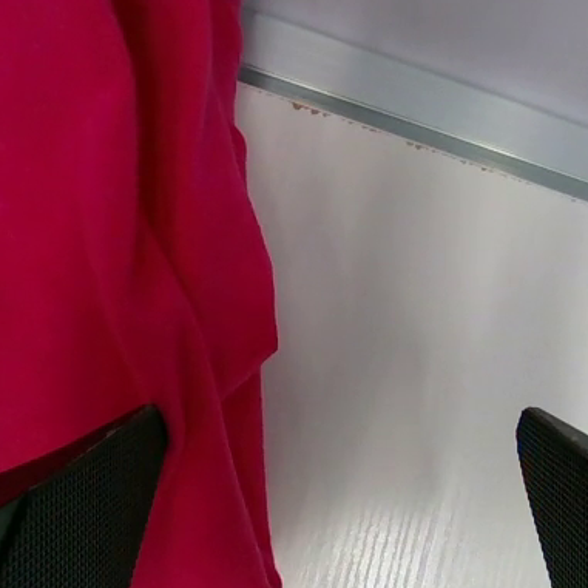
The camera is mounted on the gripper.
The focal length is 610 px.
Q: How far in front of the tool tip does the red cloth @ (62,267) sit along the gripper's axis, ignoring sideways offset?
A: 2.7 cm
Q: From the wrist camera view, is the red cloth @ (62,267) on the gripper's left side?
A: yes
